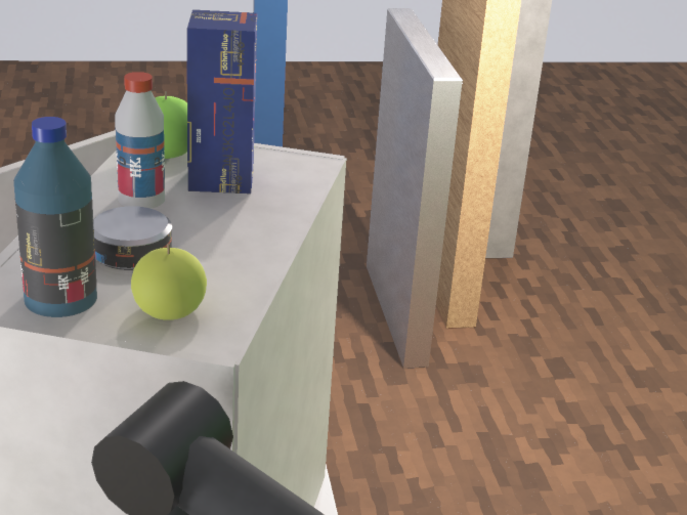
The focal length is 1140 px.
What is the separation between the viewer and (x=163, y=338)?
1.07 meters

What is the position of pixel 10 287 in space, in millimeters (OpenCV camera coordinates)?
(-330, 29, 1132)

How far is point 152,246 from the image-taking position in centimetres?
116.8

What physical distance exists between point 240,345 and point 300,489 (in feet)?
1.60

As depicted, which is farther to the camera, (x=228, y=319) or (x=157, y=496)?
(x=228, y=319)

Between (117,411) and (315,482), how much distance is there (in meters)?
0.59

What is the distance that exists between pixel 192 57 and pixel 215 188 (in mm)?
162

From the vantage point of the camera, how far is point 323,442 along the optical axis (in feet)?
5.36

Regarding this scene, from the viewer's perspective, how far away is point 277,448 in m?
1.29

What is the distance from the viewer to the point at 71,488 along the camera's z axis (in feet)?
3.77

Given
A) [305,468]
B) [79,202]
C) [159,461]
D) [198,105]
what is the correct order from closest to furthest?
[159,461] < [79,202] < [198,105] < [305,468]

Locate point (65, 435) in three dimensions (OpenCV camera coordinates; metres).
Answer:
(-0.272, 0.174, 1.116)

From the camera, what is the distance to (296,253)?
4.029 ft

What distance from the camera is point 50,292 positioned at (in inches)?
42.36

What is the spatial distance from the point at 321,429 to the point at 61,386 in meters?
0.58

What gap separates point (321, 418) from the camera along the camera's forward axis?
5.211 feet

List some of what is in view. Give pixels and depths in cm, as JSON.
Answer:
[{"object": "can", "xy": [129, 235], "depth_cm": 116.6}, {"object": "bottle", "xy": [139, 144], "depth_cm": 125.6}, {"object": "box", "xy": [221, 100], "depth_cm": 128.8}]

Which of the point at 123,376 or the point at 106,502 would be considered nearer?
the point at 123,376
